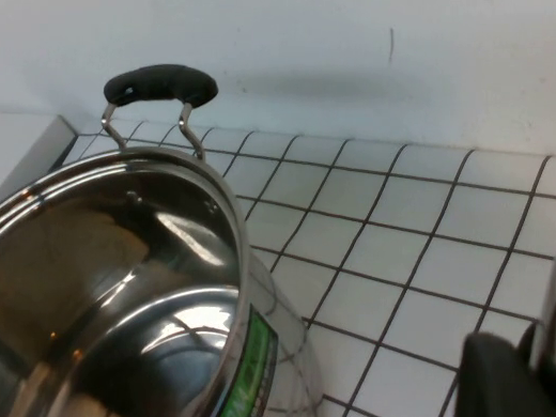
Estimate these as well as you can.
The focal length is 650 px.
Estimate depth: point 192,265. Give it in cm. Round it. Its depth is about 43 centimeters.
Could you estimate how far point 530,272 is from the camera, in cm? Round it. 38 centimeters, roughly.
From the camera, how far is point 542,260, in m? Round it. Estimated at 0.39 meters.
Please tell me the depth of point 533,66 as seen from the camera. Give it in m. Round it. Close to 0.38 meters.
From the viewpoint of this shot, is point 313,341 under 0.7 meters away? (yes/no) Yes
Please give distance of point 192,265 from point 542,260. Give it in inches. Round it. I get 9 inches.
